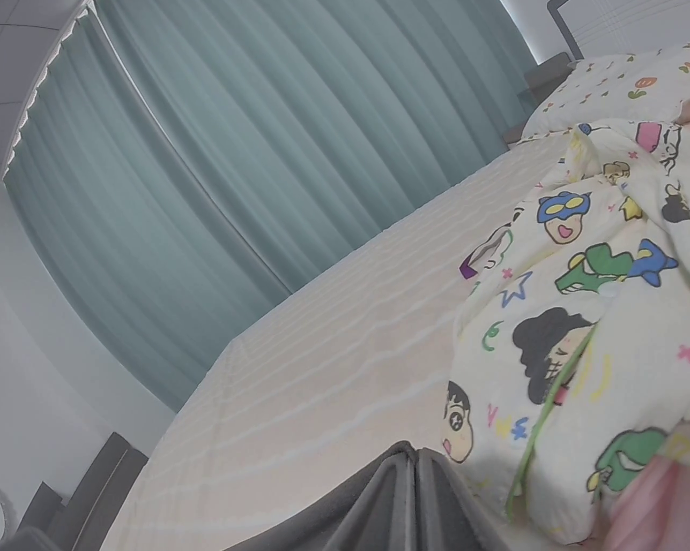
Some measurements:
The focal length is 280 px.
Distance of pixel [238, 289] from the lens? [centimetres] 157.8
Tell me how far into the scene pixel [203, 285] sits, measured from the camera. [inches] 63.3
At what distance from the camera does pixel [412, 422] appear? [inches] 7.9
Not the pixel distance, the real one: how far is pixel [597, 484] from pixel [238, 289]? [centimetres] 167.5
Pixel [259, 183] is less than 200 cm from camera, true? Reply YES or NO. YES
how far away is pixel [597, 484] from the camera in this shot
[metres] 0.054
